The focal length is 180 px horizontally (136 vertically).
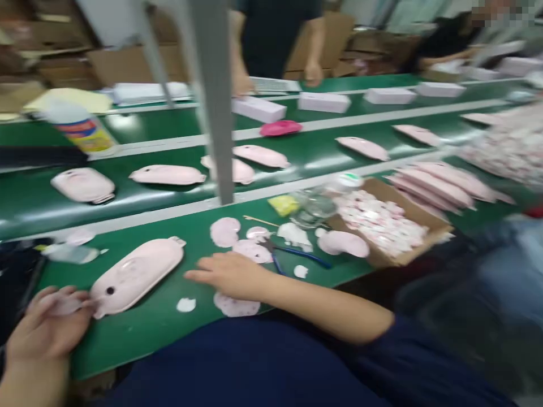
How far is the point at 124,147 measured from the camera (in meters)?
0.514

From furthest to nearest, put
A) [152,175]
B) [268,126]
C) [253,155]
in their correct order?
[268,126] > [253,155] > [152,175]

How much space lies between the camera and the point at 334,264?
1.318ft

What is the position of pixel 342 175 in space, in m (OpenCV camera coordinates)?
(0.094, -0.050, 0.262)

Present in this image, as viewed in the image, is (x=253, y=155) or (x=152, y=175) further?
(x=253, y=155)

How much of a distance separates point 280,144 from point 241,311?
670mm

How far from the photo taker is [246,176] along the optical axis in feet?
1.719

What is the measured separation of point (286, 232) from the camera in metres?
0.416

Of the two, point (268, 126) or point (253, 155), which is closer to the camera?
point (253, 155)

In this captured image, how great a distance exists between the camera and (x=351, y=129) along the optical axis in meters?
0.957

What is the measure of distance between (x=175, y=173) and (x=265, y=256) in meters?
0.375

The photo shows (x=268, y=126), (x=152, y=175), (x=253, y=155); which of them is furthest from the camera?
(x=268, y=126)

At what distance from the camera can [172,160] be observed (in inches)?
24.77

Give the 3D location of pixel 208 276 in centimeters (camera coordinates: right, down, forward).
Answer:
(-10.1, 15.4, 27.0)

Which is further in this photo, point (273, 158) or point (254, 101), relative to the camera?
point (254, 101)

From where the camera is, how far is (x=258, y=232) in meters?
0.418

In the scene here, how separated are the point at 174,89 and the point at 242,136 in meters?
0.304

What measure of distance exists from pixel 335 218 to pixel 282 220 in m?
0.119

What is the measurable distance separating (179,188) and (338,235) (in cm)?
44.2

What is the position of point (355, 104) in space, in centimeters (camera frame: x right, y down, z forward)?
(53.8, -85.8, 127.1)

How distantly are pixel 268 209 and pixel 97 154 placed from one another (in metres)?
0.578

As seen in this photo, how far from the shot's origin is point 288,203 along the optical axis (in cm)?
46.3

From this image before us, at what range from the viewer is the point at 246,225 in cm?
42.5
